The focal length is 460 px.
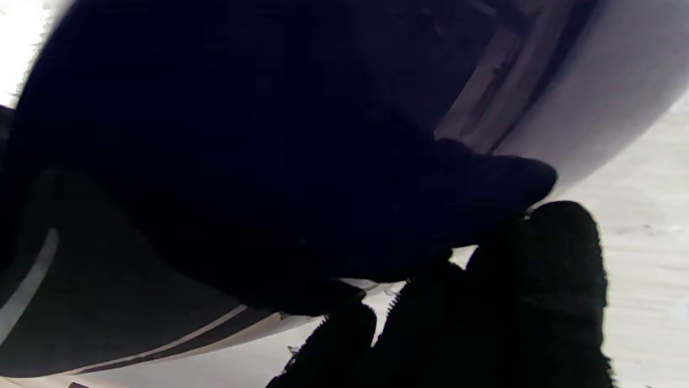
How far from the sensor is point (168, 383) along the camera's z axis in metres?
0.379

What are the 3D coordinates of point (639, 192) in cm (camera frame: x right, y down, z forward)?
(8.4, 0.0, 14.4)

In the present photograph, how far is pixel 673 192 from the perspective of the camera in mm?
142

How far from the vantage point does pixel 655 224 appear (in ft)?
0.496

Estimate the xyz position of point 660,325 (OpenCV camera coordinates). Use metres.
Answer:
(0.116, 0.049, 0.184)

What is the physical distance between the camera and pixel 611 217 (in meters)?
0.153

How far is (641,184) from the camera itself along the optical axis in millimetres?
143

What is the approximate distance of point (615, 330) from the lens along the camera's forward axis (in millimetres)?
193

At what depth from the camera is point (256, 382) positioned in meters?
0.323

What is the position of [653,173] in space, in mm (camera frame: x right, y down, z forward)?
(85, -5, 139)

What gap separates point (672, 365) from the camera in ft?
0.657

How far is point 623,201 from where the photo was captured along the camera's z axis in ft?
0.486
